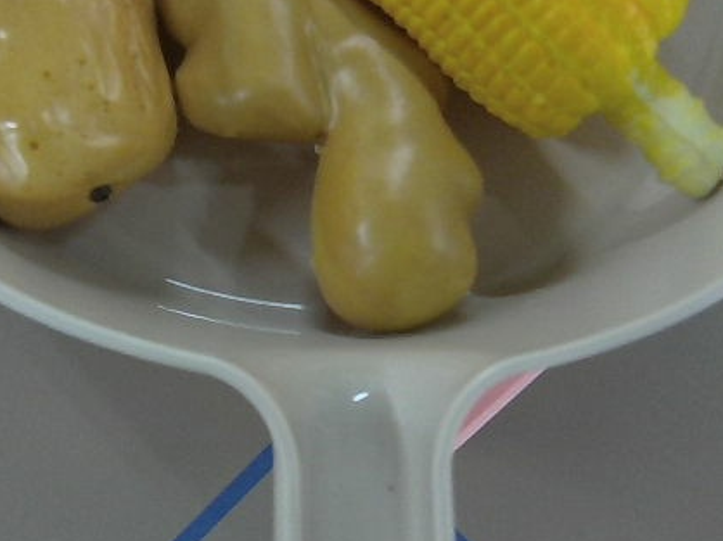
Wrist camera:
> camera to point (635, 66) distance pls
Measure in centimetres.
The depth is 16.6 centimetres.
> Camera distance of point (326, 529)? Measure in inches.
The camera is 4.9 inches from point (326, 529).
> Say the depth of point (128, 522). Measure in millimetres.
Roughly 396 millimetres from the viewpoint.
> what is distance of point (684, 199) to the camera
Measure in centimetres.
Depth: 18.5 centimetres.
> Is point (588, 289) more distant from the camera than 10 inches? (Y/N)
N
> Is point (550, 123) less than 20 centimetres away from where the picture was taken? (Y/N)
Y
